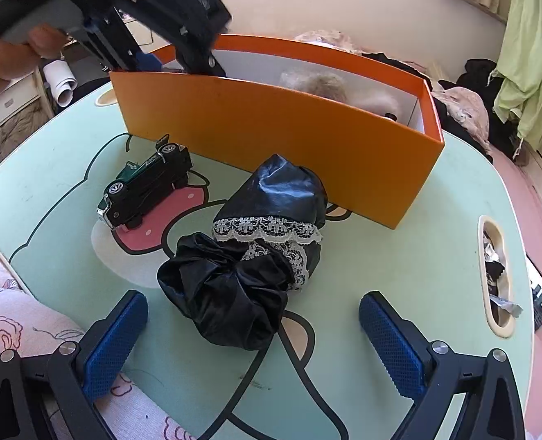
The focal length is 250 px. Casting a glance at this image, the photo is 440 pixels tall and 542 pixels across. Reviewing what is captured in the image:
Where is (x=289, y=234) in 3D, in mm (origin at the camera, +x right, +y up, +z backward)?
(6, -5, -88)

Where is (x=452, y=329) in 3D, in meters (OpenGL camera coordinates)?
(0.095, -0.055, -0.097)

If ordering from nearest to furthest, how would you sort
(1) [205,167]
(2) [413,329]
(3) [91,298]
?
(2) [413,329]
(3) [91,298]
(1) [205,167]

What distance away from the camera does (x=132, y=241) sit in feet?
0.412

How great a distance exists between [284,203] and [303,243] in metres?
0.016

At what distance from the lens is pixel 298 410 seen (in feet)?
0.255

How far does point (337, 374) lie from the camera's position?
0.088 m

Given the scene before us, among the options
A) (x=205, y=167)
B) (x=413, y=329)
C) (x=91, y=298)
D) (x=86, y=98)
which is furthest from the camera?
(x=86, y=98)

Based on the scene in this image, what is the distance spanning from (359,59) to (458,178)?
0.436ft

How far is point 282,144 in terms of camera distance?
0.435 ft

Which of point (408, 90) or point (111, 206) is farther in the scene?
point (408, 90)

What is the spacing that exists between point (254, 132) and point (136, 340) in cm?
12.3

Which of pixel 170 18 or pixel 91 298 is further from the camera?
pixel 91 298

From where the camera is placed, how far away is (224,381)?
0.084 m

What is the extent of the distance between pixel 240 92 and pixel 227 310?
0.103m

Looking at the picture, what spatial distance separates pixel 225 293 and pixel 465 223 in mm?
169

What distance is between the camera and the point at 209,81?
121mm

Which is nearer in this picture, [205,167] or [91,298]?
[91,298]

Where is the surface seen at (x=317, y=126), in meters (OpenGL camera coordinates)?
(0.023, 0.044, -0.113)

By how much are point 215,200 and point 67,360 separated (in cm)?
11.5

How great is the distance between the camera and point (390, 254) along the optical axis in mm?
126

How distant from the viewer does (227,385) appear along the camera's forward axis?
0.274 ft

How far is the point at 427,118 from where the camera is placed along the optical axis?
0.129m
